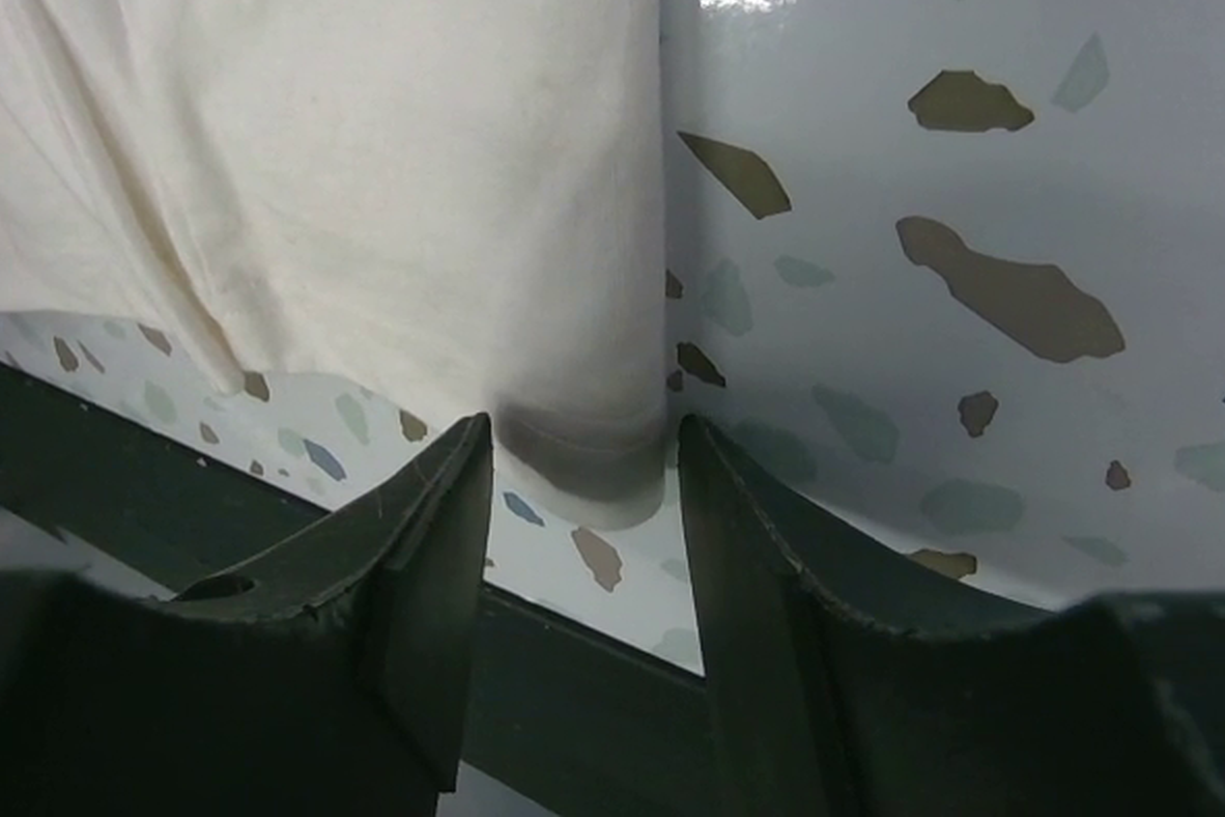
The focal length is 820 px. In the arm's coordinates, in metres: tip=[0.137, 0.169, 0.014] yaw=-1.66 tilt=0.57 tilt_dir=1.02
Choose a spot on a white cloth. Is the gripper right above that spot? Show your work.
White cloth: pixel (293, 96)
Where the gripper would land: (585, 430)
Gap right in the picture ≈ -0.059 m
Gap up in the picture ≈ 0.052 m
Picture right, in the arm's axes = (cos(yaw), sin(yaw)) = (cos(-1.66), sin(-1.66)) = (-0.089, -0.996)
Picture up, in the arm's axes = (-sin(yaw), cos(yaw)) = (0.996, -0.089)
Move = gap right × picture right + gap up × picture up = -0.059 × (-0.089, -0.996) + 0.052 × (0.996, -0.089) = (0.057, 0.054) m
New position = tip + move = (0.137, 0.169) + (0.057, 0.054) = (0.194, 0.223) m
Length of the move = √(0.057² + 0.054²) = 0.079 m
Lined up (within 0.02 m)? 0.079 ≥ 0.02, so no
